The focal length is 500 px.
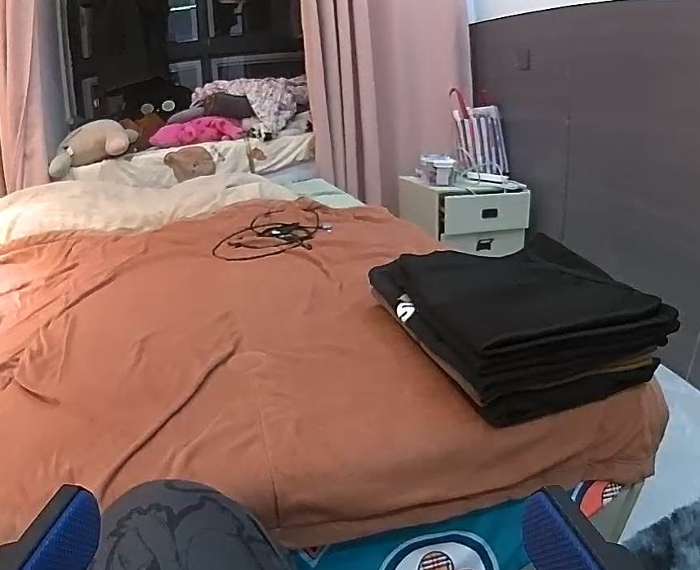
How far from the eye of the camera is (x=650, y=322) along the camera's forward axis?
0.396 metres

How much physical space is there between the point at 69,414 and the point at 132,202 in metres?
0.814

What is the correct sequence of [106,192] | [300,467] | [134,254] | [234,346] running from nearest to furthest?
1. [300,467]
2. [234,346]
3. [134,254]
4. [106,192]

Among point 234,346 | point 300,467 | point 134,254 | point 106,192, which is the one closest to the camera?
point 300,467

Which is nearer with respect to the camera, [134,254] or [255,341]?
[255,341]

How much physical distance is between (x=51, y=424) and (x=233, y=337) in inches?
8.67

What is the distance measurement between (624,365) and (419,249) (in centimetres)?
46.3

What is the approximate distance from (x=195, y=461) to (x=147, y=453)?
0.045 m

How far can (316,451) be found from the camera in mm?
374

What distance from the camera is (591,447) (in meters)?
0.431

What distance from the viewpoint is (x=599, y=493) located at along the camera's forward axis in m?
0.455

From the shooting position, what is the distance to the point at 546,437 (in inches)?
16.00

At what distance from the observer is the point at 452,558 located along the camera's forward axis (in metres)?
0.408

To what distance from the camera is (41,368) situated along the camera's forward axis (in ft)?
1.610

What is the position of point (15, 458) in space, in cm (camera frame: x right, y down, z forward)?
(-29.1, 14.5, 35.4)

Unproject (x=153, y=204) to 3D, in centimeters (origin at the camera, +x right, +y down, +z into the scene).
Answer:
(-45.3, -19.6, 111.2)

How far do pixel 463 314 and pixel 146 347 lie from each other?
0.341 metres

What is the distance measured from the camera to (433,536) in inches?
15.75

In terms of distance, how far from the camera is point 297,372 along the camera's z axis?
1.556 feet

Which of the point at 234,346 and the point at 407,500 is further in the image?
the point at 234,346

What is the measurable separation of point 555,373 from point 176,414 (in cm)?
32.6

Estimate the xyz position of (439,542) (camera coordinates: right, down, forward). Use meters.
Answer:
(0.083, 0.224, 0.403)
